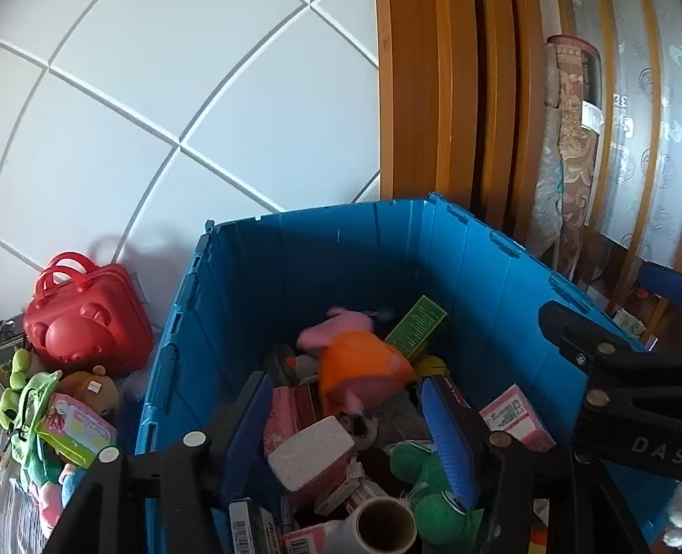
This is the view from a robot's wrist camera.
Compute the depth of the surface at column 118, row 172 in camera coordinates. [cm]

approx. 40.0 cm

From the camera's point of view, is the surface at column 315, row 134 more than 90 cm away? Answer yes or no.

no

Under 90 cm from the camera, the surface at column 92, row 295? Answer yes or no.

yes

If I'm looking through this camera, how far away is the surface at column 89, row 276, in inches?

approx. 16.9 in

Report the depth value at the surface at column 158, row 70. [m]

approx. 0.340 m

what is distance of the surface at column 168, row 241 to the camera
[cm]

approx. 49.1 cm

